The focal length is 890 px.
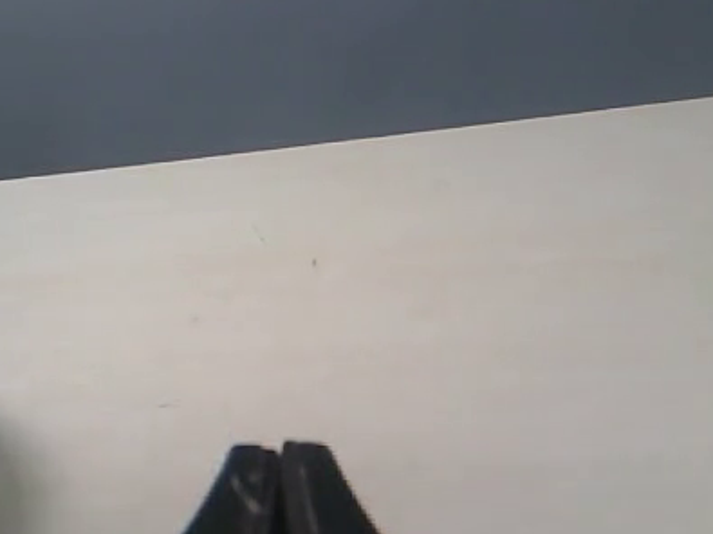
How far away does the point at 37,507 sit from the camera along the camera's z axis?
349 mm

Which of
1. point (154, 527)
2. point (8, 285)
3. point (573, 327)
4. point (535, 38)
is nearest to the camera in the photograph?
point (154, 527)

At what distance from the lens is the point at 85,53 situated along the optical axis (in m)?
0.767

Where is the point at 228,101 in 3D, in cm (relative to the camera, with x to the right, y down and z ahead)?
(-11.8, -15.2, 81.1)

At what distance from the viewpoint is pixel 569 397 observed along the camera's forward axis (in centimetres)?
37.2

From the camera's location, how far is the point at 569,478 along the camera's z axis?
0.336 meters

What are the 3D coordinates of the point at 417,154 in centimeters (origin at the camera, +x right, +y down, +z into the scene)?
(3.9, -7.3, 58.0)

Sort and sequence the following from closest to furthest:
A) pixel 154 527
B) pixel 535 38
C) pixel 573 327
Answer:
pixel 154 527 → pixel 573 327 → pixel 535 38

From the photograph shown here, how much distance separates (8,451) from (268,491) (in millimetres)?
315

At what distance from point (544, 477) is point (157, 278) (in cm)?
24.0

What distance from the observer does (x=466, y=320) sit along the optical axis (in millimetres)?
422

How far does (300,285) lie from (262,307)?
0.081ft

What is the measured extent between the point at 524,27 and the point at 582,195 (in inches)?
11.92

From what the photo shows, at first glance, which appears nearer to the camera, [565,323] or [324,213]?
[565,323]

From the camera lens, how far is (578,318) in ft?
1.358

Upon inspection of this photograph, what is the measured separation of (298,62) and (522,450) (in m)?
0.511

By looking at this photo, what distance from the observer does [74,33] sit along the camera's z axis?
754 millimetres

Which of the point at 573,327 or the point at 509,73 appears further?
the point at 509,73

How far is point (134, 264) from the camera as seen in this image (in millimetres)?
498

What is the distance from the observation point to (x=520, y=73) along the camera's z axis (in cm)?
79.2

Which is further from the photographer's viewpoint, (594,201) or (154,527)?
(594,201)

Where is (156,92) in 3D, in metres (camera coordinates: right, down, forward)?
(-0.183, -0.160, 0.804)

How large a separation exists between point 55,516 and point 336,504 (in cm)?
28.2
